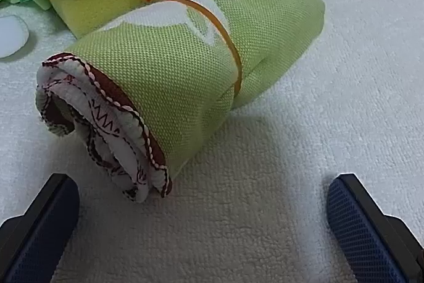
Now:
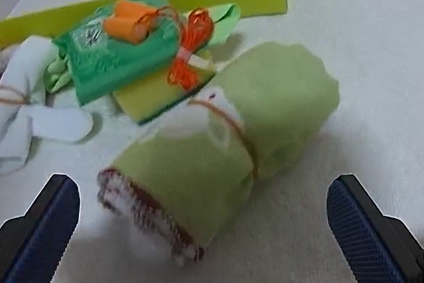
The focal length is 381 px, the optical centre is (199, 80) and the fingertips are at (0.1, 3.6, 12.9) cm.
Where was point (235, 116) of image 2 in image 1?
[217, 14]
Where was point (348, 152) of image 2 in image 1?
[330, 85]
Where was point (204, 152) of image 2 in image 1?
[185, 45]
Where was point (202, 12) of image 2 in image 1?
out of view
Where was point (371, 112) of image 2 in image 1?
[349, 50]
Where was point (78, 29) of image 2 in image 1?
out of view
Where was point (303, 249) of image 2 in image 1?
[293, 186]
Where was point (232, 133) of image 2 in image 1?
[215, 31]
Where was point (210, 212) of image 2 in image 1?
[186, 125]
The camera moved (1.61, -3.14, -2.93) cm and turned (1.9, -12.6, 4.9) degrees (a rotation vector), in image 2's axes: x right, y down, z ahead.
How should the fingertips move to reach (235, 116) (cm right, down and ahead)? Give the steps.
Match in image 1: (217, 14)
Lens distortion: small
Without the rotation = (217, 14) rotated by (-1.9, 12.6, -4.9) degrees = (297, 20)
Disparity in y = 20 - 116 = -96 px
Pixels from centre = 20 - 80 = -60 px
Depth = (focal length × move down - pixels from centre × move ahead) / disparity = (381 × (-3.14) - (-60) × (-2.93)) / (-96) = (-1196.34 - 175.8) / (-96) = -1372.14 / (-96) = 14.3 cm
Right of the camera = (x - centre x) × depth / focal length = (235 - 199) × 14.3 / 381 = 1.4 cm
Down from the camera = (y - centre y) × depth / focal length = (116 - 80) × 14.3 / 381 = 1.4 cm
Offset = (right, down, depth) - fingertips = (1.4, 1.4, 14.3) - (0.1, 3.6, 12.9) = (1.3, -2.2, 1.4) cm
Would closing now pinch that exact spot? no
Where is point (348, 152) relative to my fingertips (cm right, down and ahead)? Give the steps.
Match in image 1: (330, 85)
Lens distortion: large, but it mostly cancels out here
Without the rotation = (330, 85) rotated by (-1.9, 12.6, -4.9) degrees = (434, 83)
Disparity in x = 434 - 348 = 86 px
Pixels from centre = 434 - 199 = 235 px
Depth = (focal length × move right - pixels from centre × move ahead) / disparity = (381 × 1.61 - 235 × (-2.93)) / 86 = (613.41 - (-688.55)) / 86 = 1301.96 / 86 = 15.1 cm
Right of the camera ≈ 6.3 cm
Down from the camera ≈ 3.1 cm
Offset = (right, down, depth) - fingertips = (6.3, 3.1, 15.1) - (0.1, 3.6, 12.9) = (6.2, -0.5, 2.2) cm
Would closing now pinch that exact spot? no
